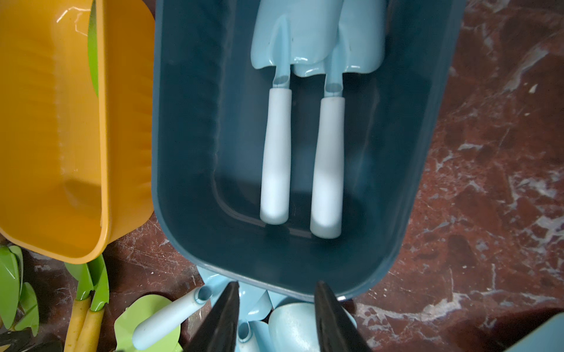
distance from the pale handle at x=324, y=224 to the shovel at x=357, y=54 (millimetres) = 117
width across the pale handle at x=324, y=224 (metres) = 0.02
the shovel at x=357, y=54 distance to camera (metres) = 0.14
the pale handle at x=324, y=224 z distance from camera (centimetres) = 16
